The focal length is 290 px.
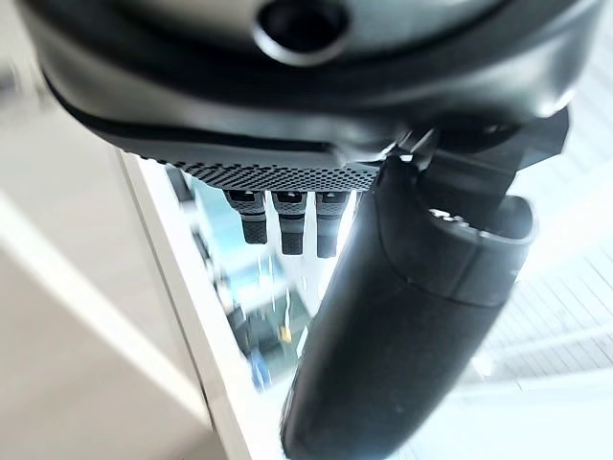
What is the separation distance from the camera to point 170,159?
62mm

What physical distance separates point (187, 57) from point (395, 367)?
6.9cm

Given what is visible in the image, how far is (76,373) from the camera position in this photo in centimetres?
22.1

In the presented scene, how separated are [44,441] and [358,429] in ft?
0.859

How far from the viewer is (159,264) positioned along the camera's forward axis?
0.263m

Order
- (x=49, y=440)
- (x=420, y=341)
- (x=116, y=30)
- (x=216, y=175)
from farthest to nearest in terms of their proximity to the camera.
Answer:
(x=49, y=440), (x=216, y=175), (x=420, y=341), (x=116, y=30)

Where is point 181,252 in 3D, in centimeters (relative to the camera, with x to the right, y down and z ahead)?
(-13.1, 1.0, 27.3)

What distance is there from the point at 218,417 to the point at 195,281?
0.112 meters

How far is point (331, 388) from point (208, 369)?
0.198 meters

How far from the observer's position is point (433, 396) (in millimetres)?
68

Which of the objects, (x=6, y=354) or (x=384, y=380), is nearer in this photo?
(x=384, y=380)

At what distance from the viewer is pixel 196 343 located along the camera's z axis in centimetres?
24.0

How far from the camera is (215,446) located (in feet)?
0.706

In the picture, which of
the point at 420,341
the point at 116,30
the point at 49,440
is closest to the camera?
the point at 116,30

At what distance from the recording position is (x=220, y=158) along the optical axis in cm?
6.4

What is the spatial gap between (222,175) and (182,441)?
219 millimetres

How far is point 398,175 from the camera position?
0.187 feet

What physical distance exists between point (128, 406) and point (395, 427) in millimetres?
231

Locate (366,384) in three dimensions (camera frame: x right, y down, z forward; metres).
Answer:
(0.010, 0.034, 0.069)

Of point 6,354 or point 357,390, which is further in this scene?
point 6,354

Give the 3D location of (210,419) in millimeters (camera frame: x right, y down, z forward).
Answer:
(-85, 135, 222)

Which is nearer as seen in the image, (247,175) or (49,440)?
(247,175)

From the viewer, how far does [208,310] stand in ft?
0.841
